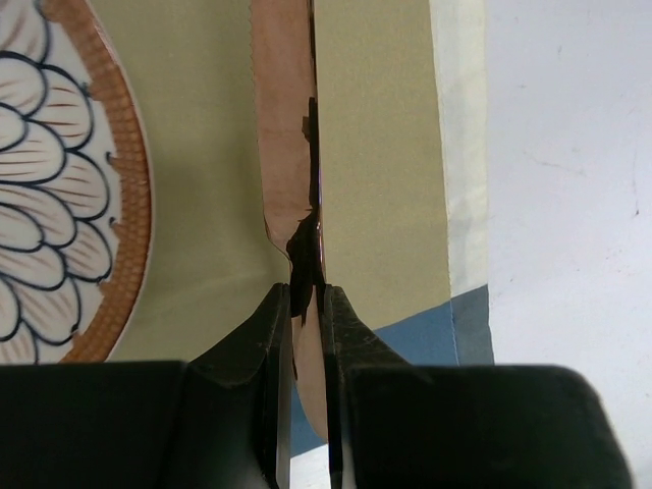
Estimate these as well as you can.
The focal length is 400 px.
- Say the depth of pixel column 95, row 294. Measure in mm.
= 137
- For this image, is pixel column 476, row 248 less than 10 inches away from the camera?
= Yes.
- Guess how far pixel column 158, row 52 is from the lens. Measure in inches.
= 5.3
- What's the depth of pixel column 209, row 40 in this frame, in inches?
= 5.5
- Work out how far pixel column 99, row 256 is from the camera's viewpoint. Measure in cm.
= 13.6
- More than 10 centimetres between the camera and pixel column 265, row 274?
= Yes.
